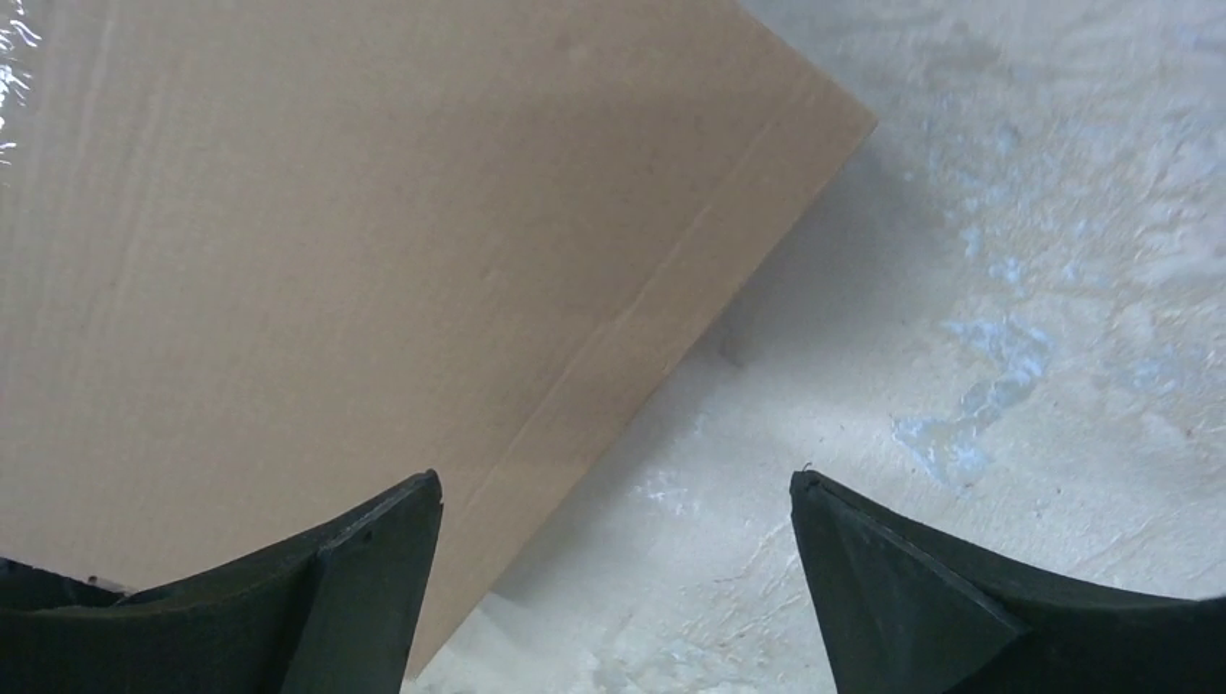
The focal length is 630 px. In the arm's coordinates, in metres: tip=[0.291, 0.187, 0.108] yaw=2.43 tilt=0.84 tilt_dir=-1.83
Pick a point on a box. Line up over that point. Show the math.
Box: pixel (389, 220)
Where the gripper would land: (731, 407)
Error right in the picture ~ -0.068 m
Error up in the picture ~ 0.060 m
Picture right, in the arm's axes = (cos(yaw), sin(yaw)) = (cos(2.43), sin(2.43)) = (-0.757, 0.653)
Picture up, in the arm's axes = (-sin(yaw), cos(yaw)) = (-0.653, -0.757)
Move = error right * picture right + error up * picture up = -0.068 * (-0.757, 0.653) + 0.060 * (-0.653, -0.757) = (0.012, -0.090) m
Goal = tip + move = (0.291, 0.187) + (0.012, -0.090) = (0.303, 0.097) m
Distance to move = sqrt(0.012**2 + (-0.090)**2) = 0.091 m
Lined up to begin with (within 0.02 m)? 0.091 >= 0.02, so no
